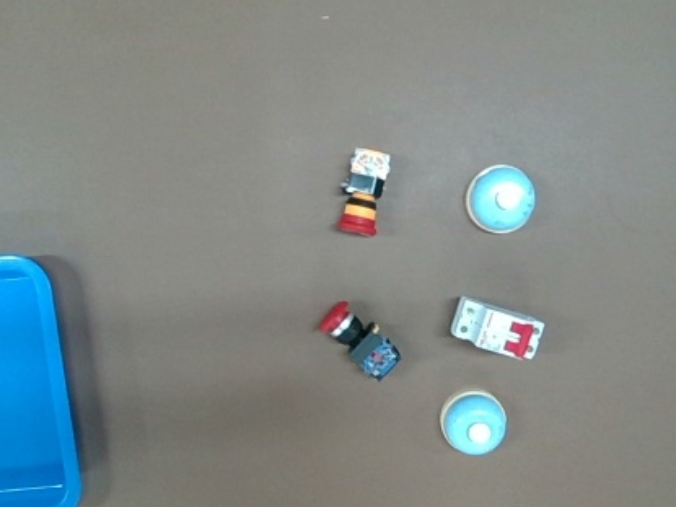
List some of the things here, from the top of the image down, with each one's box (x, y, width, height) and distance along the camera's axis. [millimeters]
- light blue round object: [466, 165, 72, 68]; 570 mm
- light blue round object: [440, 390, 67, 65]; 598 mm

